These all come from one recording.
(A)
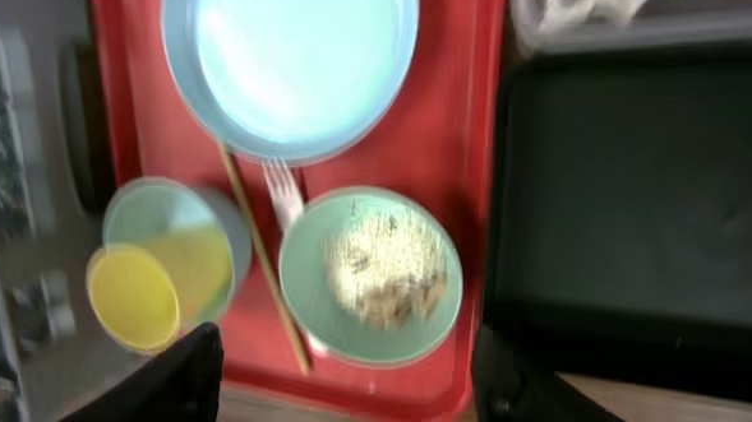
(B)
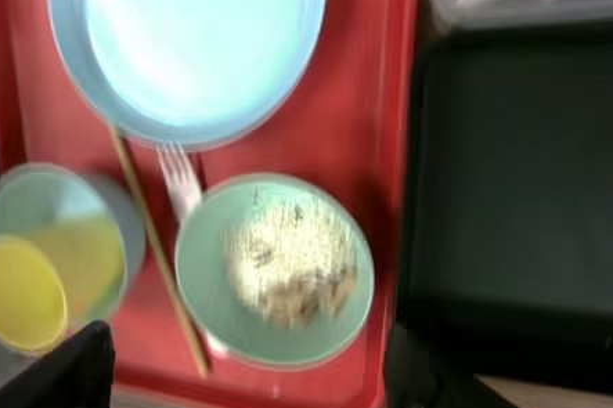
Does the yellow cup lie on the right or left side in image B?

left

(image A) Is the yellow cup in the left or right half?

left

